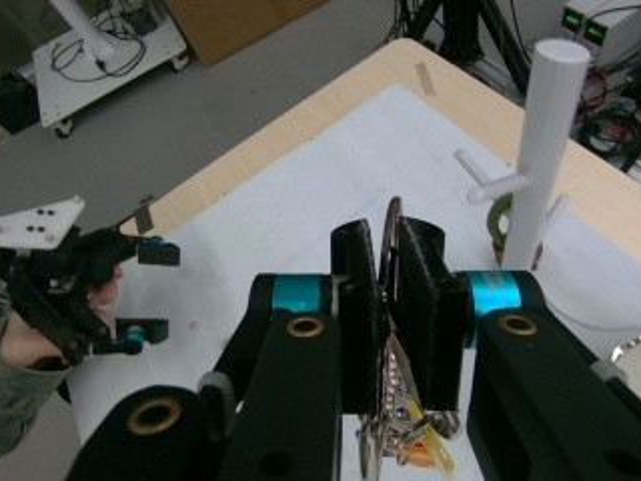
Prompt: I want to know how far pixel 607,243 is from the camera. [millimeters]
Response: about 375 mm

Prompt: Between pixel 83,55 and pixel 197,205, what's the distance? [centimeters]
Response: about 190.5 cm

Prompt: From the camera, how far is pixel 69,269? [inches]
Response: about 14.9 in

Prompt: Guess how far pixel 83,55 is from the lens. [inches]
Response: about 79.7 in

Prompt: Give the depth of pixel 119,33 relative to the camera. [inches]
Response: about 78.4 in

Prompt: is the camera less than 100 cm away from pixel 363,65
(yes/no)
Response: yes

